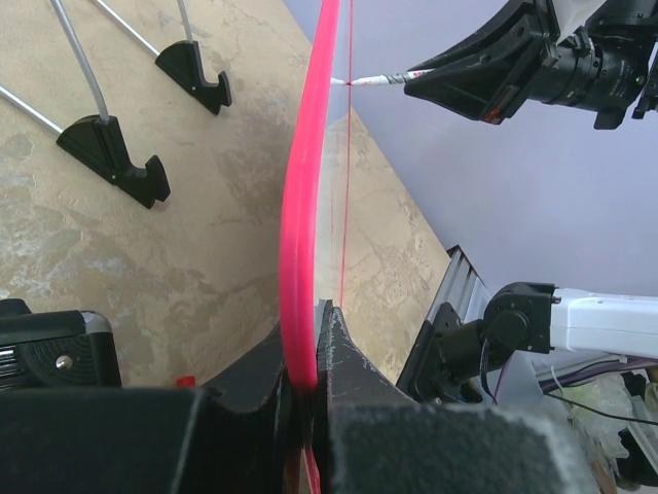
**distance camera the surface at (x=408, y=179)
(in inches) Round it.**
29in

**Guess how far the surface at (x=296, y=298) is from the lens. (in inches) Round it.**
3in

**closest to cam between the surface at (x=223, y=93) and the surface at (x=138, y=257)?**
The surface at (x=138, y=257)

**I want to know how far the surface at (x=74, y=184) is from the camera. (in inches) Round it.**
10in

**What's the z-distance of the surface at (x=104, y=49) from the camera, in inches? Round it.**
13in

